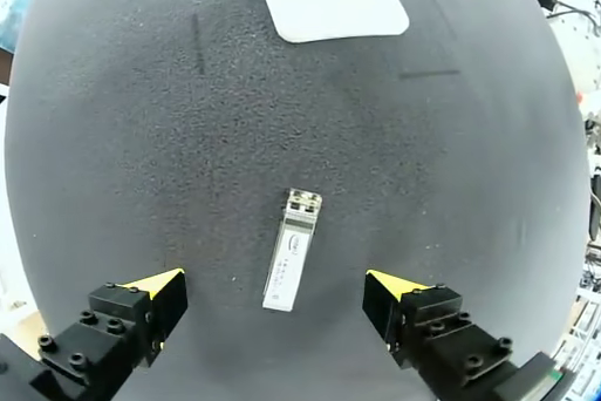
How much distance lies between the white rack at pixel column 339, row 4 and the optical module at pixel column 289, row 247, point to point?
Options: 13 cm | 3 cm | 5 cm | 8 cm
13 cm
